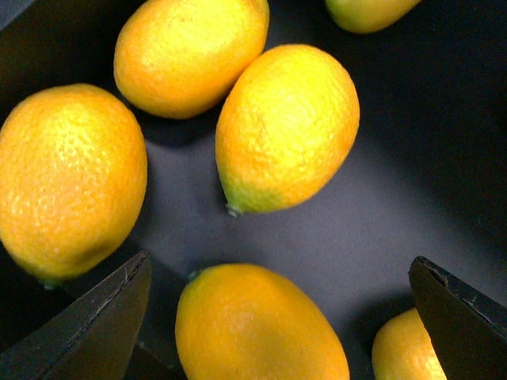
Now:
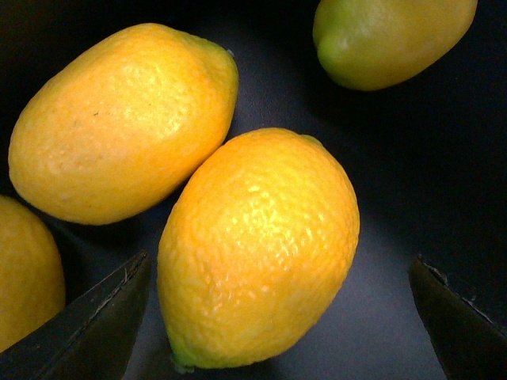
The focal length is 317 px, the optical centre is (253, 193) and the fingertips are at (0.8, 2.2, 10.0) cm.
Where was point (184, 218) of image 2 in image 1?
[241, 92]
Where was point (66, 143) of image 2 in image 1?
[162, 39]
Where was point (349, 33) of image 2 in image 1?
out of view
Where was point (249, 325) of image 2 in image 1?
[288, 159]
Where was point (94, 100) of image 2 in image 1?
[181, 11]
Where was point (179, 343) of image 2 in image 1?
[235, 183]
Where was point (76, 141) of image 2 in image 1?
[169, 37]
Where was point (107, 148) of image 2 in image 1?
[189, 43]
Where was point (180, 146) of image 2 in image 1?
[235, 49]
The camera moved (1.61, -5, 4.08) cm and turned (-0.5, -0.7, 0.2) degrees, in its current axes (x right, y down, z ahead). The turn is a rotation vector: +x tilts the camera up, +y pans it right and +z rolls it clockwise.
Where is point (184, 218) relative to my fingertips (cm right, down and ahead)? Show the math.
Match in image 1: (241, 92)
Lens distortion: small
With the camera's turn undone = (241, 92) rotated by (0.5, 0.7, -0.2) degrees = (244, 89)
Disparity in y = 89 - 218 = -129 px
Pixels from centre = 89 - 193 = -104 px
Depth = (focal length × move down - pixels from centre × move ahead) / disparity = (317 × (-5) - (-104) × 4.08) / (-129) = (-1585 - (-424.32)) / (-129) = -1160.68 / (-129) = 9.0 cm
Right of the camera = (x - centre x) × depth / focal length = (184 - 253) × 9.0 / 317 = -2.0 cm
Down from the camera = (y - centre y) × depth / focal length = (218 - 193) × 9.0 / 317 = 0.7 cm
From the fingertips = (right, down, depth) - fingertips = (-2.0, 0.7, 9.0) - (0.8, 2.2, 10.0) = (-2.8, -1.5, -1.0) cm
Would the fingertips close on that exact spot? no
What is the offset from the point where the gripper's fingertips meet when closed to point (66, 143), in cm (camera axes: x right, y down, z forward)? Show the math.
Match in image 1: (162, 39)
Lens distortion: small
With the camera's turn undone = (162, 39) rotated by (0.5, 0.7, -0.2) degrees = (165, 36)
Disparity in y = 36 - 143 = -107 px
Pixels from centre = 36 - 193 = -157 px
Depth = (focal length × move down - pixels from centre × move ahead) / disparity = (317 × (-5) - (-157) × 4.08) / (-107) = (-1585 - (-640.56)) / (-107) = -944.44 / (-107) = 8.8 cm
Right of the camera = (x - centre x) × depth / focal length = (66 - 253) × 8.8 / 317 = -5.2 cm
Down from the camera = (y - centre y) × depth / focal length = (143 - 193) × 8.8 / 317 = -1.4 cm
From the fingertips = (right, down, depth) - fingertips = (-5.2, -1.4, 8.8) - (0.8, 2.2, 10.0) = (-6.0, -3.6, -1.2) cm
Would the fingertips close on that exact spot? no
